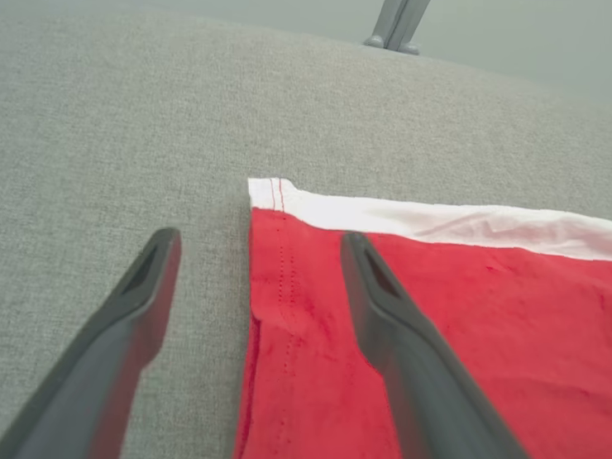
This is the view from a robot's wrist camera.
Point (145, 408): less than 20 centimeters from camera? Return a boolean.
true
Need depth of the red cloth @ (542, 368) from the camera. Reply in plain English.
Looks like 18.3 centimeters.
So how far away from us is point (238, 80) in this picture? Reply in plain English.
It's about 29.7 centimeters away.
